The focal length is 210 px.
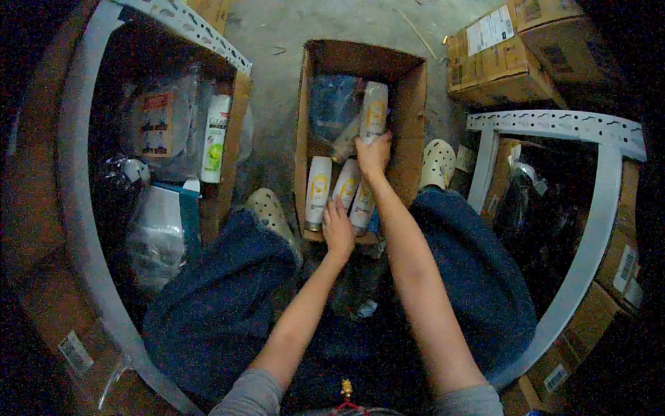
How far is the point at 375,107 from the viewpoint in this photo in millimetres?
399

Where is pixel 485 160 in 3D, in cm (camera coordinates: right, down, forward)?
(39.5, -14.0, 41.2)

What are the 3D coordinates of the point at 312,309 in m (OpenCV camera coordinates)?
(-0.024, 0.153, 0.324)

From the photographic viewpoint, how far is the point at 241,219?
1.447ft

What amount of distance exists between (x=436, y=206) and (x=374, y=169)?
0.569ft

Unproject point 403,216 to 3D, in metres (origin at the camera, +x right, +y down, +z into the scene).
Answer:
(0.113, 0.001, 0.301)

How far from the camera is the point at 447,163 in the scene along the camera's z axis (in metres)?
0.47

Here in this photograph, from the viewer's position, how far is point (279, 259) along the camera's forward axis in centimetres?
48.1

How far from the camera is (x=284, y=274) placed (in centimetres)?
47.5

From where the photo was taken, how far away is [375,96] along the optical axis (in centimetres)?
39.4

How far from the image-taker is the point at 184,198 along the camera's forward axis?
13.76 inches

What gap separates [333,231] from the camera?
0.45 metres

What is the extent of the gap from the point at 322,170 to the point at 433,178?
273mm

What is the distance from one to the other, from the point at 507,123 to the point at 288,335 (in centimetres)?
60.6

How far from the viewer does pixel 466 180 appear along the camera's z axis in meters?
0.48
